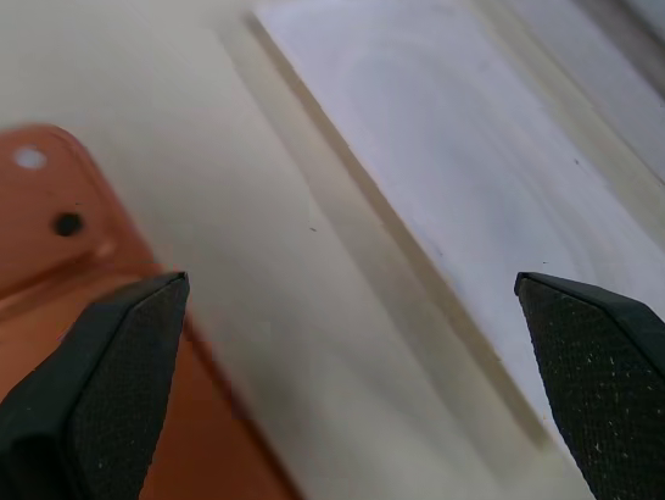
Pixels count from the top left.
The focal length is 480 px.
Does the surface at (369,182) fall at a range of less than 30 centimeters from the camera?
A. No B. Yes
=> B.
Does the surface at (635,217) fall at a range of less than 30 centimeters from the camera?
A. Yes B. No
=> A.
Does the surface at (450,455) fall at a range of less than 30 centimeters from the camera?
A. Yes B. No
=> A.
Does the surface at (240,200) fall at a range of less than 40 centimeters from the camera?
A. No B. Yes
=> B.
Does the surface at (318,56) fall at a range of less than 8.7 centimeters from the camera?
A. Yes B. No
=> B.
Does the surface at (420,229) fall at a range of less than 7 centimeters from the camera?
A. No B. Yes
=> A.
